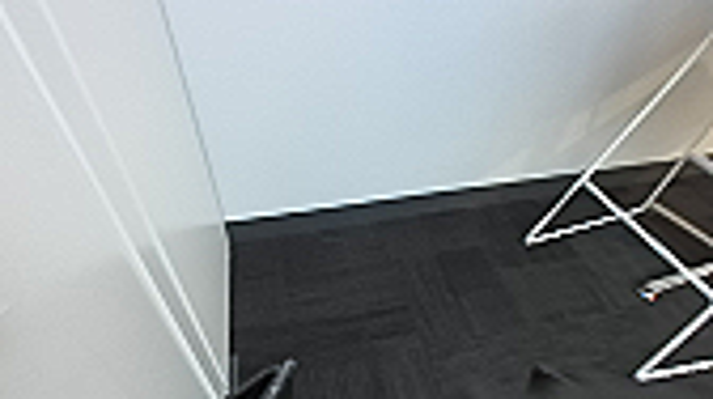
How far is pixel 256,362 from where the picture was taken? 100.4 centimeters
